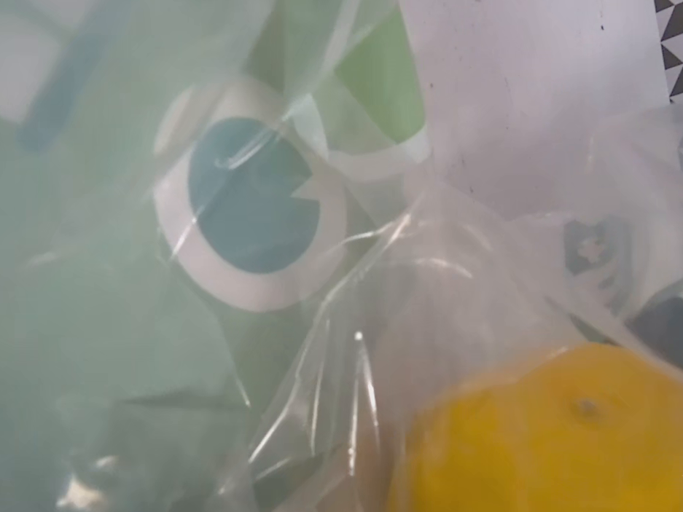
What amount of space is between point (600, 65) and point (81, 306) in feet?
1.037

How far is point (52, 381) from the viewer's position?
69mm

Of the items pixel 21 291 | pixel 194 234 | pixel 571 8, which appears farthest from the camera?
pixel 571 8

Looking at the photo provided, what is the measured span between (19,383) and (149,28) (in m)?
0.056

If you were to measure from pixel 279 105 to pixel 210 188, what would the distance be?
0.077ft

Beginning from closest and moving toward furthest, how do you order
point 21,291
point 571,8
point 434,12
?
point 21,291 < point 434,12 < point 571,8

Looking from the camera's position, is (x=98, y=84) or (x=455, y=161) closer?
(x=98, y=84)

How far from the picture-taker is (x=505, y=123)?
19.8cm

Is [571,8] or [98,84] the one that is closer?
[98,84]

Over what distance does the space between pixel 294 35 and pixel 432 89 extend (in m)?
0.066

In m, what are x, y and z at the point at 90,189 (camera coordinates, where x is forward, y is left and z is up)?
(0.072, 0.038, 0.009)

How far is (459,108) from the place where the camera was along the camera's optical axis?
17.1cm

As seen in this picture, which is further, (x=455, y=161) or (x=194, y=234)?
(x=455, y=161)

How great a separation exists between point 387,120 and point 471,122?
0.185 feet

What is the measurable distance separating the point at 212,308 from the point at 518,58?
0.582 ft

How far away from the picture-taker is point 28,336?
66 millimetres

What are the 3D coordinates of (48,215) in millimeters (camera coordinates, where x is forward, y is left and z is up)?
(67, 41, 5)

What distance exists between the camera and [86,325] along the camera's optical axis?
0.073m

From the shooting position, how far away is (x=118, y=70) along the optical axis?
0.077 metres

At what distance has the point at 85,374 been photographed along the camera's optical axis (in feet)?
0.239

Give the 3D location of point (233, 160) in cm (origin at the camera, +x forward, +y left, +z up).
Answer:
(9.4, 2.1, 1.7)

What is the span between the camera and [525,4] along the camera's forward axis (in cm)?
22.3

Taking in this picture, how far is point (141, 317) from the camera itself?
0.080 metres
